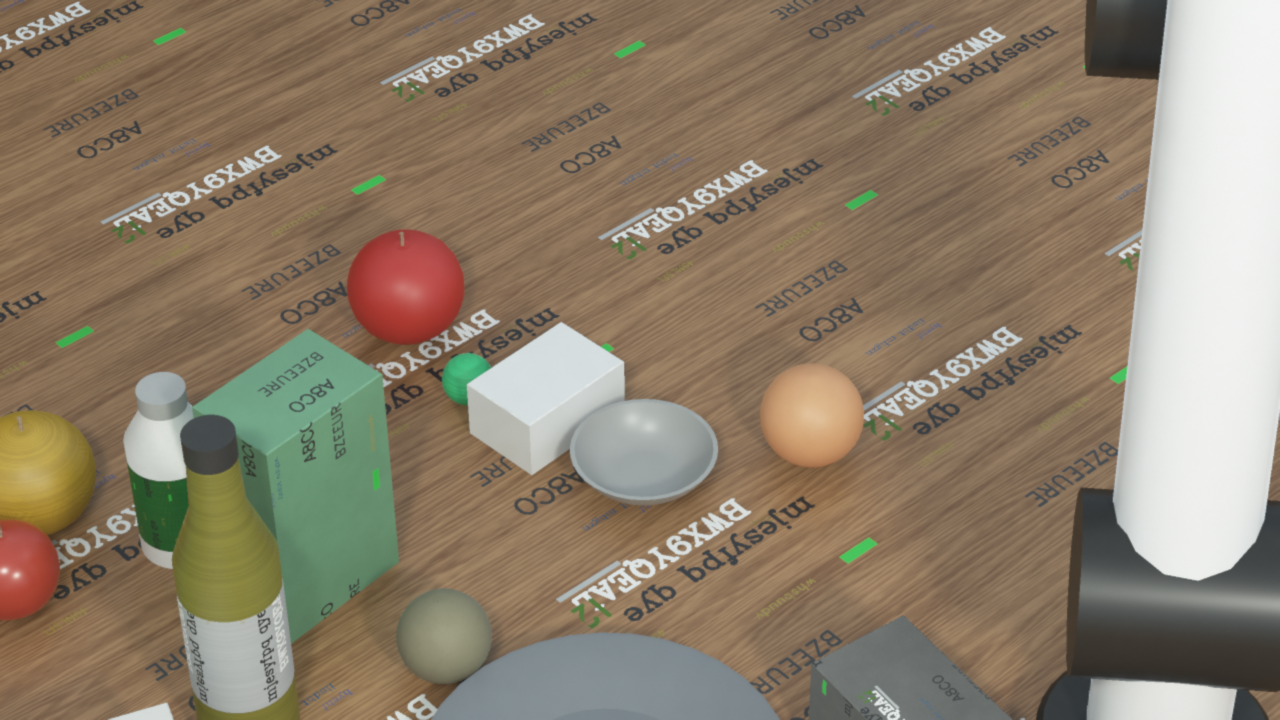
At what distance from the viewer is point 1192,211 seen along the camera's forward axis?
1.458 metres

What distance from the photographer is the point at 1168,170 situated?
57.55 inches

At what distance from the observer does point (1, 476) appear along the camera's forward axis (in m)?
1.813

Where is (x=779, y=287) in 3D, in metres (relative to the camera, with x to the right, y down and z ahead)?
(0.097, -0.050, 2.041)

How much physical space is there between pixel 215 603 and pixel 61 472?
0.231m

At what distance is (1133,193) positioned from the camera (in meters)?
2.117

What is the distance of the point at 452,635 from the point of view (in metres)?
1.728

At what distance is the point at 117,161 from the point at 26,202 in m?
0.076

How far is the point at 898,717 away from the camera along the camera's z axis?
164.4 cm

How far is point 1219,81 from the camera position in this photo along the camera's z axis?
4.654 feet

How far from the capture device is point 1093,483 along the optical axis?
6.203 feet

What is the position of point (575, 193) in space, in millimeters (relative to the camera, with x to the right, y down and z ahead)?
(-46, -120, 2123)

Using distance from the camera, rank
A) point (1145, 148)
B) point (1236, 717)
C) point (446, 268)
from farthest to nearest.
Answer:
point (1145, 148) > point (446, 268) > point (1236, 717)

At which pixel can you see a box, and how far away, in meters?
[315, 470], 1.730 meters

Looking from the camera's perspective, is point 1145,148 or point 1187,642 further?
point 1145,148

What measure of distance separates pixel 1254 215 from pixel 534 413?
22.69 inches

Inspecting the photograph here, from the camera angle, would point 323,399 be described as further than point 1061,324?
No

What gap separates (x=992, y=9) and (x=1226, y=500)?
0.833 meters
